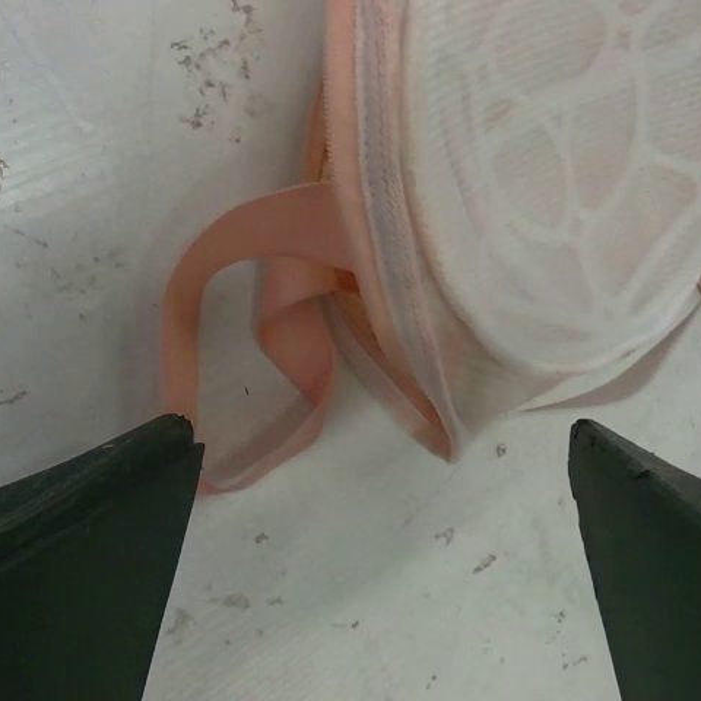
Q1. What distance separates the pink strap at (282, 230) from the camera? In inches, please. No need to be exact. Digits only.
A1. 6

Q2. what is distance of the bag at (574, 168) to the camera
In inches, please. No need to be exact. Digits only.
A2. 8

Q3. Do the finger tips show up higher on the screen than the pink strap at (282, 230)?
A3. no

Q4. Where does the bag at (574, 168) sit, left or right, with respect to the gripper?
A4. right

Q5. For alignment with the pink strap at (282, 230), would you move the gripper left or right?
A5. left

